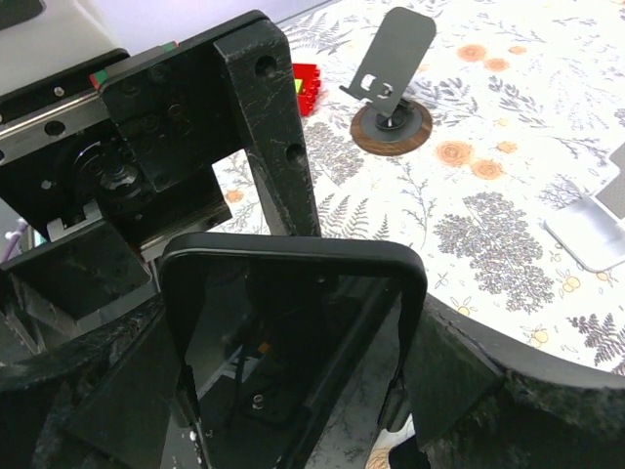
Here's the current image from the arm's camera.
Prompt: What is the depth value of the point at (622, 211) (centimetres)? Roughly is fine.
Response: About 35 cm

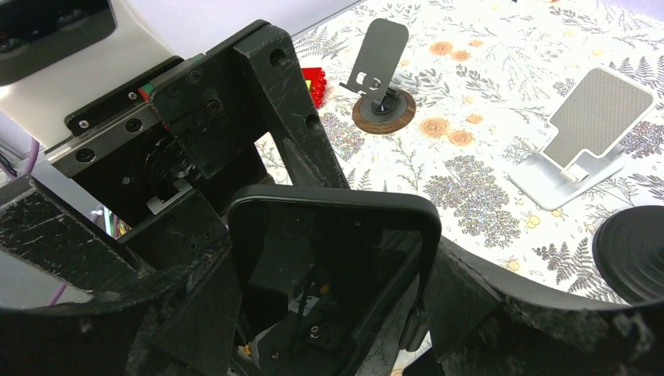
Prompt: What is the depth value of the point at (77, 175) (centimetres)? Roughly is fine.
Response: About 13 cm

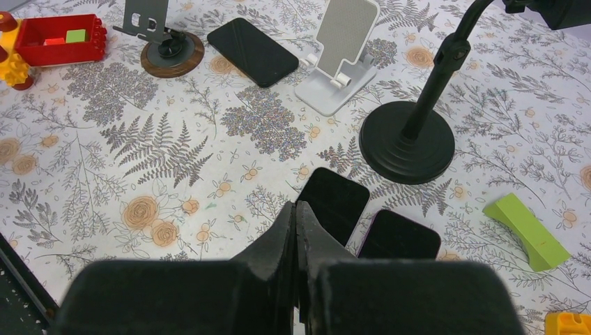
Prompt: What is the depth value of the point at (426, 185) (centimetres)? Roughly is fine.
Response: About 35 cm

